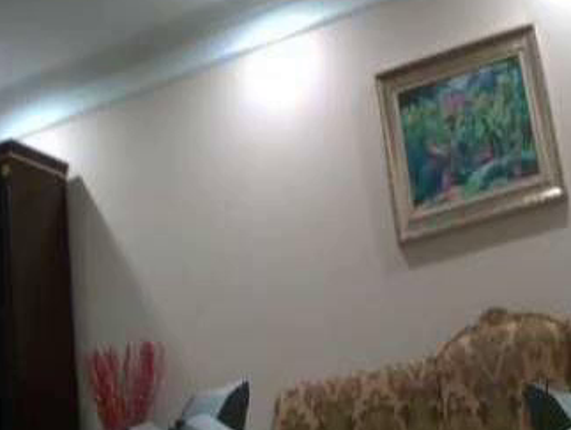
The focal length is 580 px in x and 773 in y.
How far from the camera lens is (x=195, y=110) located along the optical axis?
3245mm

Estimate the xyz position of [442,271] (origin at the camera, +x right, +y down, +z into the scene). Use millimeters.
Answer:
(754, 202, 2679)

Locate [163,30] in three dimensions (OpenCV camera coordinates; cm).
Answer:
(-66.4, -76.8, 330.2)

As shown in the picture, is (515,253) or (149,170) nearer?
(515,253)

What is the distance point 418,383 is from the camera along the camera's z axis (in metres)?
2.384

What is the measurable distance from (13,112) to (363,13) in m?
2.166

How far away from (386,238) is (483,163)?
54.1 centimetres

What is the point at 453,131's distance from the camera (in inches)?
107.48

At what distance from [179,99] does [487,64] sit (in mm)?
1667

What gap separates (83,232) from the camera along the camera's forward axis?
3393 millimetres

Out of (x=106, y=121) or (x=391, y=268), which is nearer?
(x=391, y=268)

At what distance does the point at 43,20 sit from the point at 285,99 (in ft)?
4.189

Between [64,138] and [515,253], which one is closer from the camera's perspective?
[515,253]

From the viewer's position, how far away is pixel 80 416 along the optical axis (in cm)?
322.0

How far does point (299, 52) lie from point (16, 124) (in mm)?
1789

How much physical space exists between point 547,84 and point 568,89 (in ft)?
0.330

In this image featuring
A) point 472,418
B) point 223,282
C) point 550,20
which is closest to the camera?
point 472,418

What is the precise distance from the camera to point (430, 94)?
2.777 meters

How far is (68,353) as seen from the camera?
126.49 inches

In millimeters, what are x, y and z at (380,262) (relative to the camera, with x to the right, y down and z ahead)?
(472, 175, 2785)

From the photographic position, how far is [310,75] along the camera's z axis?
3.037 m

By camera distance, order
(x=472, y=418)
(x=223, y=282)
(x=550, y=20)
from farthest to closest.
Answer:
(x=223, y=282)
(x=550, y=20)
(x=472, y=418)

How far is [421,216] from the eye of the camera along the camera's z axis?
8.986 feet
